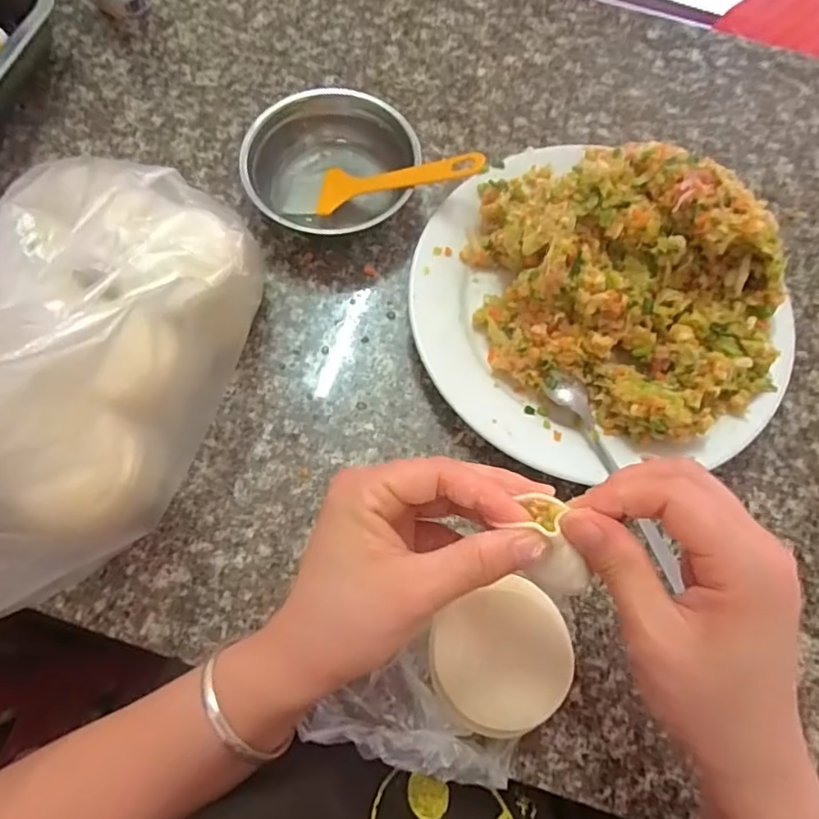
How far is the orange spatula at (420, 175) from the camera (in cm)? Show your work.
Opposite edges: (316, 201), (485, 156)
Actual size ≈ 12.0 cm
Size in pixels = √((485 - 316)² + (201 - 156)²) = 175 px
Focal length ≈ 580 px
Distance from the camera = focal length · actual size / size in pixels = 580 · 12.0 / 175 = 39.8 cm
